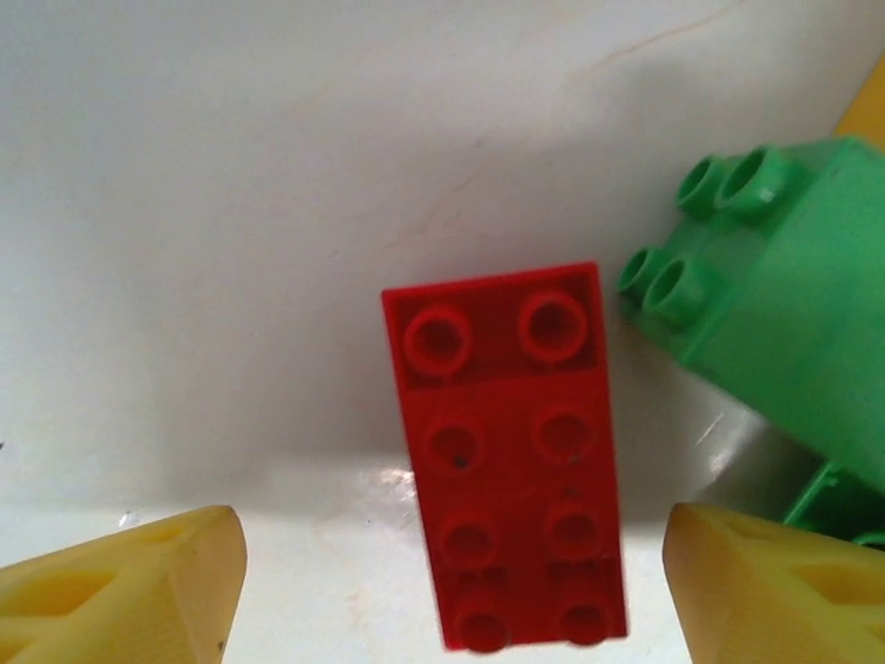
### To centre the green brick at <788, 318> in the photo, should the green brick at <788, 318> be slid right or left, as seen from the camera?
left

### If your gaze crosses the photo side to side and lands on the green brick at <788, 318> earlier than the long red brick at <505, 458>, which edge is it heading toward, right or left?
left

